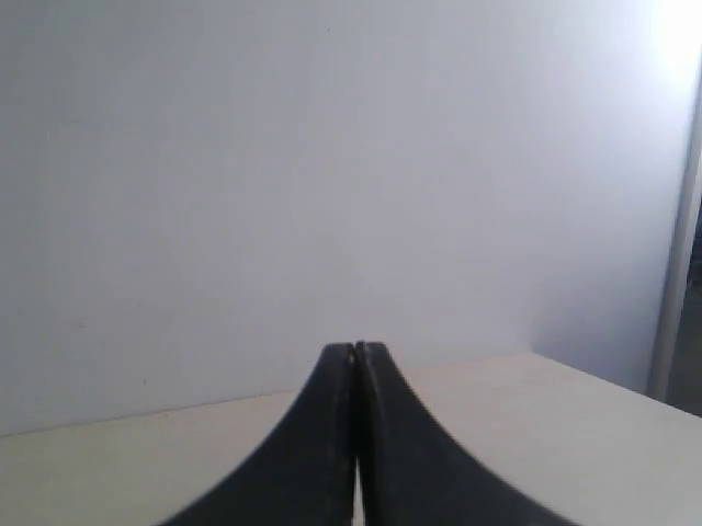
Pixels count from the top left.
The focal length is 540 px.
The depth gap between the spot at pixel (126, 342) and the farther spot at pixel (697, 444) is 0.108 meters.
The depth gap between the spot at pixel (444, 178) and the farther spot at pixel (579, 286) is 0.268 meters.
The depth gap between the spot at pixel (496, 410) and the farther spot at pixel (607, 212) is 0.357 meters.
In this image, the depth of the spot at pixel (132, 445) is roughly 0.614 meters.
